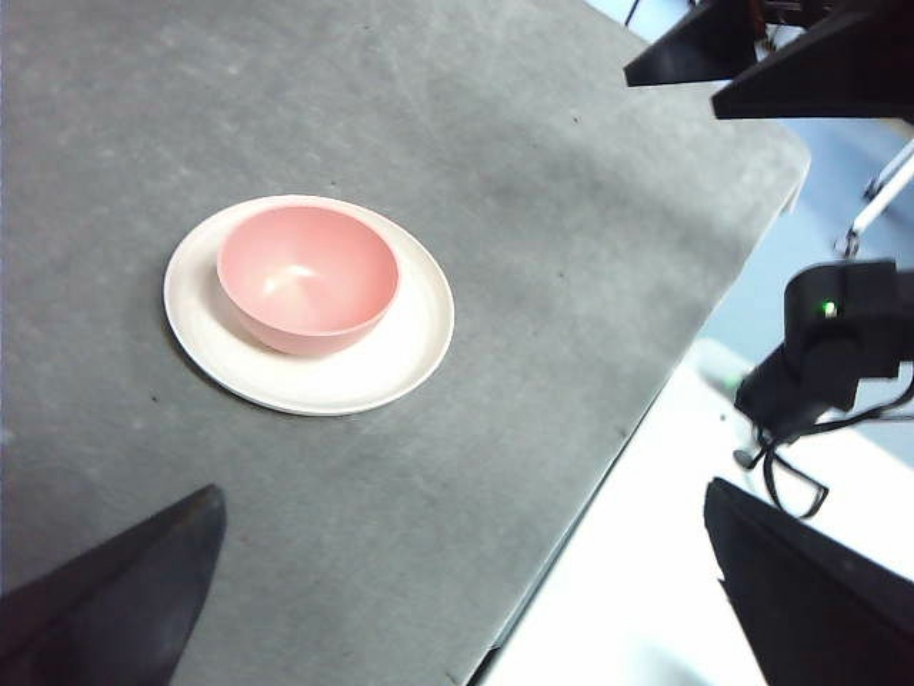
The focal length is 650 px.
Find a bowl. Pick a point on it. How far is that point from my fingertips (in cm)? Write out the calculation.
Where the fingertips would meet: pixel (472, 499), depth ≈ 12.3 cm
Bowl: pixel (306, 277), depth ≈ 48.8 cm
Forward = object depth - fingertip depth = 48.8 - 12.3 = 36.5 cm
Right of the fingertips ≈ -12.2 cm
Down from the fingertips ≈ -7.9 cm
Distance = sqrt(forward^2 + right^2 + down^2) = sqrt(36.5^2 + (-12.2)^2 + (-7.9)^2) = 39.3 cm
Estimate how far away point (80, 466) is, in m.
0.372
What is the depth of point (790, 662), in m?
0.095
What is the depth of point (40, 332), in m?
0.416
